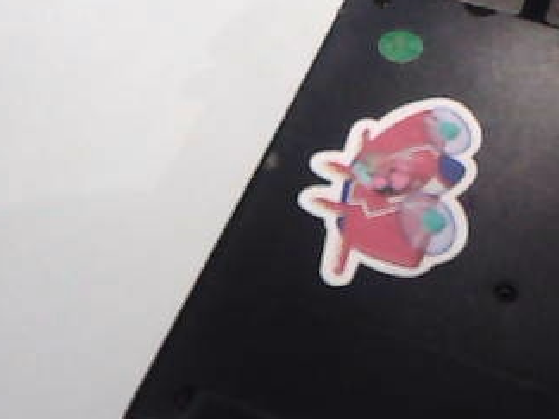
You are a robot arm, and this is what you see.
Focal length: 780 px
is the surface at (x=451, y=312) closer than 11cm to the camera Answer: No.
Along the viewing direction, how far away is the surface at (x=131, y=137) (cm)? Answer: 19.5cm.
Who's farther from the camera here, the surface at (x=83, y=137) or the surface at (x=268, y=293)? Answer: The surface at (x=83, y=137).
Am I right that the surface at (x=161, y=257) is closer to the camera than the surface at (x=487, y=375), or not? Answer: No.
Guess how far the surface at (x=406, y=383) is from the lens. Answer in cm. Answer: 13.4cm.
Tell me the distance between the surface at (x=268, y=293) and the surface at (x=161, y=257). Answer in cm. Answer: 4.2cm.
